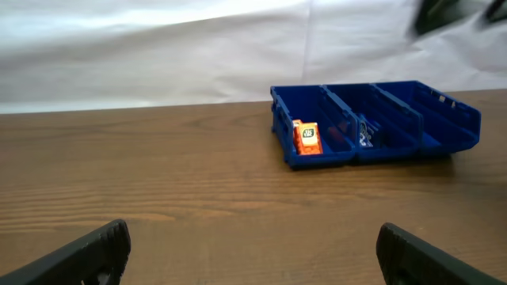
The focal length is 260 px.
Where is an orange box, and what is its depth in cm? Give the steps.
Position in the image: (306, 135)
Opposite edges: (294, 137), (319, 136)
Size in the image = sqrt((319 - 294)^2 + (137 - 136)^2) = 25 px
True size ≈ 4.0 cm
Depth = focal length * true size / size in the image = 260 * 4.0 / 25 = 41.6 cm
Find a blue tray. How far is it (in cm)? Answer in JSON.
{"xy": [428, 123], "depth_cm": 46.9}
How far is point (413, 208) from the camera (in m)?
0.329
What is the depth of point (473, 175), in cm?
38.5
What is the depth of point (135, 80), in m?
0.564
